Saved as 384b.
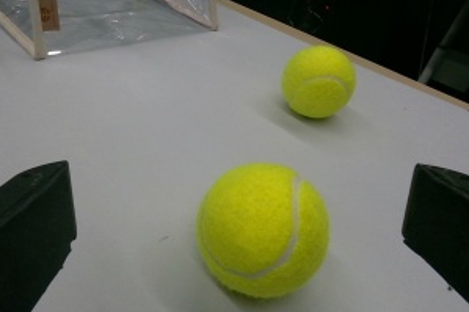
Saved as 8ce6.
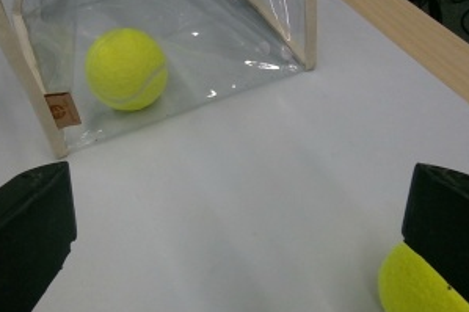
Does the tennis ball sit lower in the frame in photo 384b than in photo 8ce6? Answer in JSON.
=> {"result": "yes"}
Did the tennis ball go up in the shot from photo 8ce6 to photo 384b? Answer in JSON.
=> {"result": "no"}
